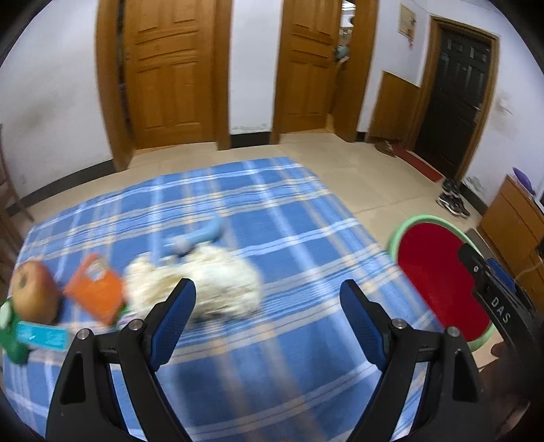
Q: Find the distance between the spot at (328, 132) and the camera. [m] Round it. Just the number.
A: 2.2
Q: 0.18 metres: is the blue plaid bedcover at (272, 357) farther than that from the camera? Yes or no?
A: no
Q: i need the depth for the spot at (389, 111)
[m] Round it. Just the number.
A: 1.8
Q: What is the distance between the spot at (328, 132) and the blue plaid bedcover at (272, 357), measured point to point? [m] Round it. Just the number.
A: 2.4
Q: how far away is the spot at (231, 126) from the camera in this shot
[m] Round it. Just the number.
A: 1.5
